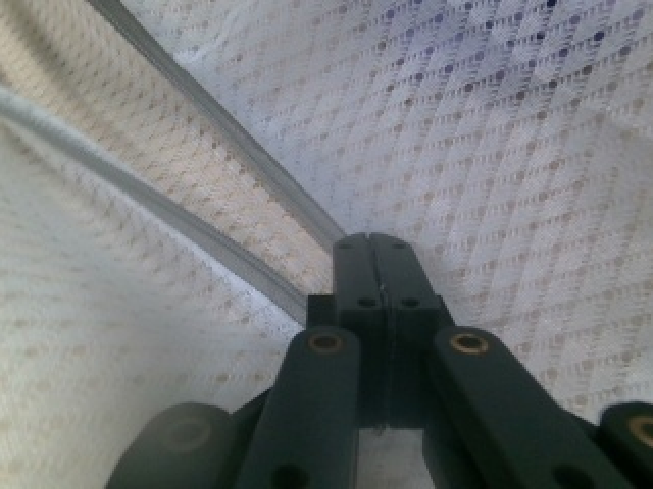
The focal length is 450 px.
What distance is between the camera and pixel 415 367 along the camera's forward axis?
0.264 feet

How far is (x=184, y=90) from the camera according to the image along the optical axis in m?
0.178

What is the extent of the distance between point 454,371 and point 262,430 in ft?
0.095

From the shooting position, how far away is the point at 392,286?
87 millimetres

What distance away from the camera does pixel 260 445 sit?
0.051 m

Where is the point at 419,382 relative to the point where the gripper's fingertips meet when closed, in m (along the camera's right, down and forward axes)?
(0.007, 0.019, -0.032)

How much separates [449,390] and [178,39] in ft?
0.572

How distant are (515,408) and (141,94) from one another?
182mm

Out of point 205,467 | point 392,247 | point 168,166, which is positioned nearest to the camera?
point 205,467

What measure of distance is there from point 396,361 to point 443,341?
0.012 meters

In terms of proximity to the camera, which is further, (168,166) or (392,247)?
(168,166)

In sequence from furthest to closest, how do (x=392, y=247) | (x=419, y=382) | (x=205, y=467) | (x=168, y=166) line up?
(x=168, y=166), (x=392, y=247), (x=419, y=382), (x=205, y=467)

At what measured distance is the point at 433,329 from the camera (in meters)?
0.080

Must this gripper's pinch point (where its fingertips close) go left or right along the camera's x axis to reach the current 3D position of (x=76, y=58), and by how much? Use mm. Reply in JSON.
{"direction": "left", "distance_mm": 119}

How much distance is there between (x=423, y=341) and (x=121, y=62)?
0.174 metres

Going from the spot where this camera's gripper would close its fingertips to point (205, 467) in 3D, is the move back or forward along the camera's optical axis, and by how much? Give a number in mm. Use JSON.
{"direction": "back", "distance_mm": 62}

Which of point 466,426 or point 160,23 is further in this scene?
point 160,23

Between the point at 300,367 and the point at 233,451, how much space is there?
0.050 ft

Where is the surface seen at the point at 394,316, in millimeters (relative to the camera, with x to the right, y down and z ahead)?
(12, 13, 79)

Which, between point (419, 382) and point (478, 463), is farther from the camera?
point (419, 382)

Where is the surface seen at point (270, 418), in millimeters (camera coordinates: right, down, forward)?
(-7, 22, 55)

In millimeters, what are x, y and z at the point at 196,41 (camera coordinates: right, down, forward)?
(-52, -82, 179)

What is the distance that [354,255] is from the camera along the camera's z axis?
0.344ft

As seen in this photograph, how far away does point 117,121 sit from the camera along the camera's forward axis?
186 millimetres

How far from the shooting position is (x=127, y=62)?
18.4cm

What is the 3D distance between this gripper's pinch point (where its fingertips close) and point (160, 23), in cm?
14.2

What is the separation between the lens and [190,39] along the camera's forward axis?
17.9 cm
